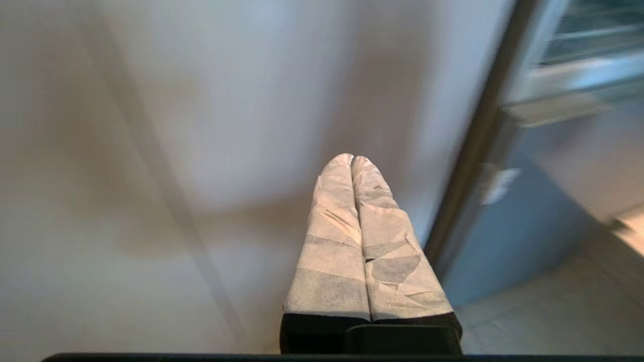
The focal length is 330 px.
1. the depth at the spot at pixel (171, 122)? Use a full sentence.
The depth of the spot at pixel (171, 122) is 45.0 cm.
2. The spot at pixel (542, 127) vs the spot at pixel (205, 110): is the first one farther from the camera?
yes
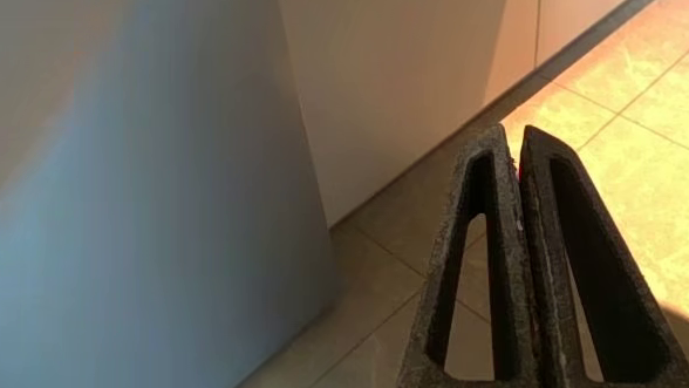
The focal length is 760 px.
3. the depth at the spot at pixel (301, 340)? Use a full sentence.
The depth of the spot at pixel (301, 340) is 124.4 cm.
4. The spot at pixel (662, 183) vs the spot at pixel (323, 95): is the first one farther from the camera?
yes
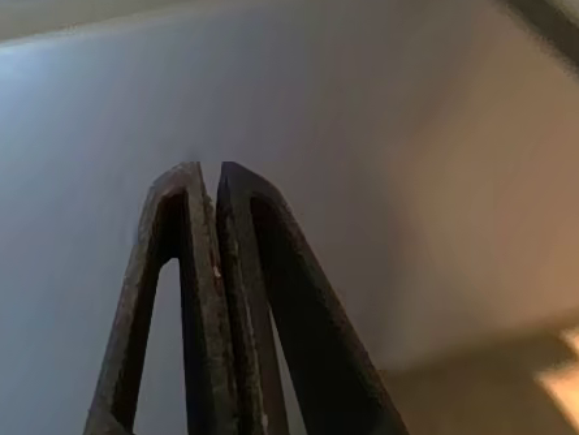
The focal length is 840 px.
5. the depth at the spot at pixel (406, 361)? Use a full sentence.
The depth of the spot at pixel (406, 361) is 114.3 cm.
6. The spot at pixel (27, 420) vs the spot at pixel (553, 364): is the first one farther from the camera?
no
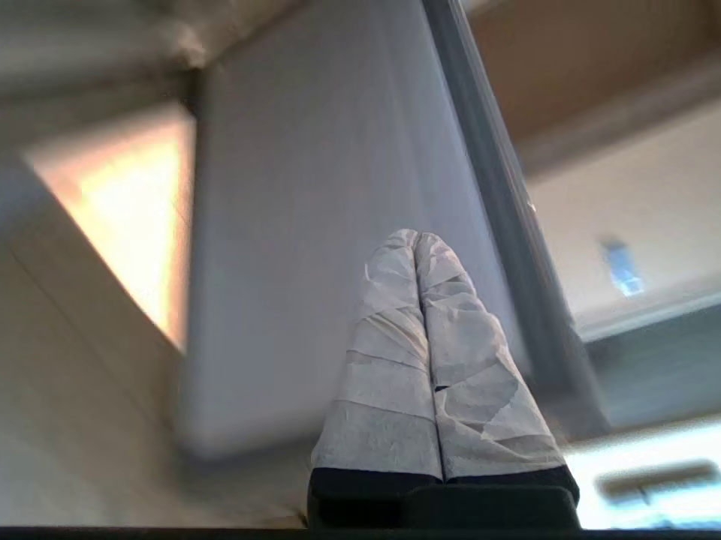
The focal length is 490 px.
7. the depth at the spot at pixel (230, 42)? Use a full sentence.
The depth of the spot at pixel (230, 42) is 64.8 cm.
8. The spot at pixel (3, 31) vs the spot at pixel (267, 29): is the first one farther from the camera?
no
